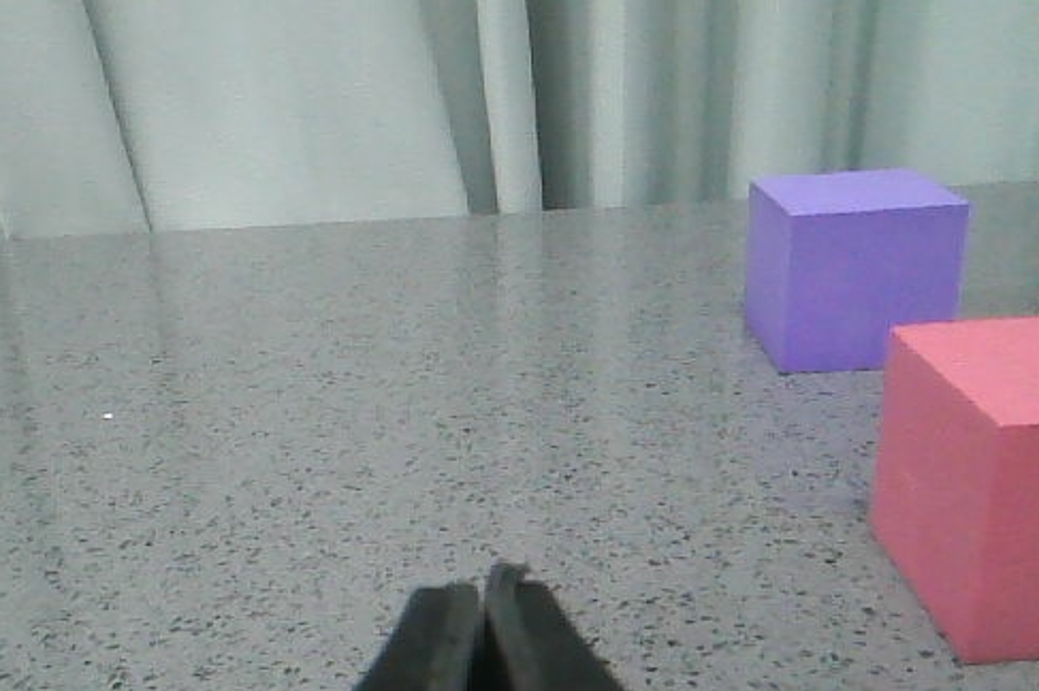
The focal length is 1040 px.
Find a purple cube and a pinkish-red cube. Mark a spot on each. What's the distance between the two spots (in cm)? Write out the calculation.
Purple cube: pixel (854, 252), depth: about 36.3 cm
Pinkish-red cube: pixel (1016, 457), depth: about 21.1 cm
Gap across the image: about 6.7 cm
Depth gap = 36.3 - 21.1 = 15.2 cm
Distance = sqrt(gap across the image^2 + depth gap^2) = sqrt(6.7^2 + 15.2^2) = 16.6 cm
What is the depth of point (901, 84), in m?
0.625
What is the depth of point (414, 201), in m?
0.632
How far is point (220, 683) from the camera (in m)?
0.242
